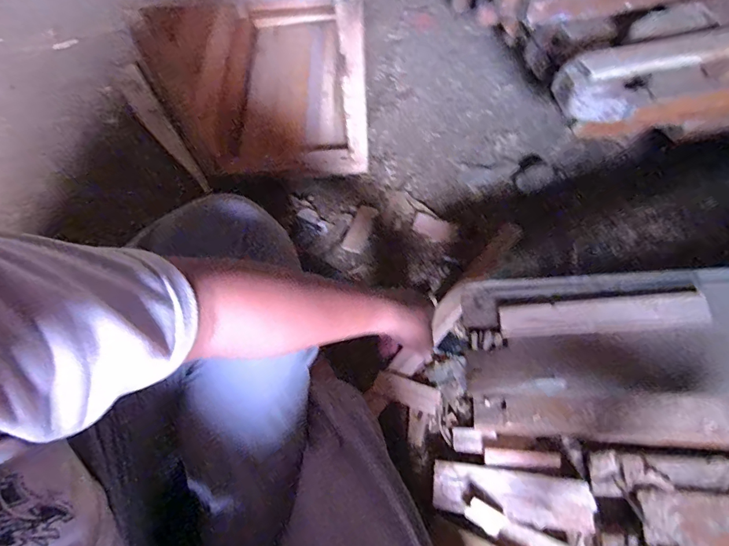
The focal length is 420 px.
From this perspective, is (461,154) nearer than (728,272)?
No

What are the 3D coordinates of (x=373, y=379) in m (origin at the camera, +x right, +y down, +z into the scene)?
(0.013, 0.154, 0.612)

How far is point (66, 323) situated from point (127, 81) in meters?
0.950

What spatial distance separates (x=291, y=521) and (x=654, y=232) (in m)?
0.721

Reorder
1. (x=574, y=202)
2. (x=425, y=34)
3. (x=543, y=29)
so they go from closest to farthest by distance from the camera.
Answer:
1. (x=543, y=29)
2. (x=574, y=202)
3. (x=425, y=34)

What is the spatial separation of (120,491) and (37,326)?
0.801ft

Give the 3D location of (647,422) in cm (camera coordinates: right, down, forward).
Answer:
(33.8, 17.9, 50.6)

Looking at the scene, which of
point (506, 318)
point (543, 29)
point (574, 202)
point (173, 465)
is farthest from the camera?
point (574, 202)

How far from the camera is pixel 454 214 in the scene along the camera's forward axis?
0.758 m

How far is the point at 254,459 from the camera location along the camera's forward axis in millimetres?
438

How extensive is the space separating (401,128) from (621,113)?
1.293 feet

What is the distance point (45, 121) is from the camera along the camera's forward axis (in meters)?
0.907

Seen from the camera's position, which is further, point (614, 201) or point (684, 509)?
point (614, 201)

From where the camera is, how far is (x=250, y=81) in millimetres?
932

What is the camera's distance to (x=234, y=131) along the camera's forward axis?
90.0 centimetres

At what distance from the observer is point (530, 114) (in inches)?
34.76

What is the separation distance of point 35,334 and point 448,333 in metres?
0.540

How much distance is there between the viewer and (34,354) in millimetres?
203

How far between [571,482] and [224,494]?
0.428 metres

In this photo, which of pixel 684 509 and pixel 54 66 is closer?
pixel 684 509

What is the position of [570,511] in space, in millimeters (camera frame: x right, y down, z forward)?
(260, 300, 533)

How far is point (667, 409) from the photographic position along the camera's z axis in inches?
19.33

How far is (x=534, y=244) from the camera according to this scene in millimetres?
721
